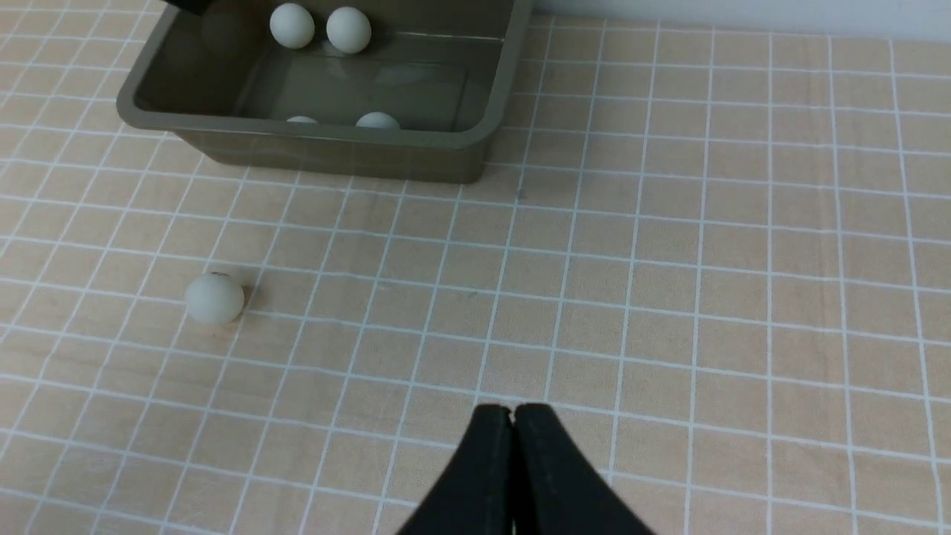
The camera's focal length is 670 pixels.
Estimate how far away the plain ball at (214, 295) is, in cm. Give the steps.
Real size ≈ 3.8 cm
Endpoints: (214, 273), (214, 323)
Size in pixels = 323 - 273 = 50 px
Depth = focal length × real size / size in pixels = 670 × 3.8 / 50 = 50.9 cm
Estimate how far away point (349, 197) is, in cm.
56.3
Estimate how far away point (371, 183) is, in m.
0.567
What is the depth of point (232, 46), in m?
0.622
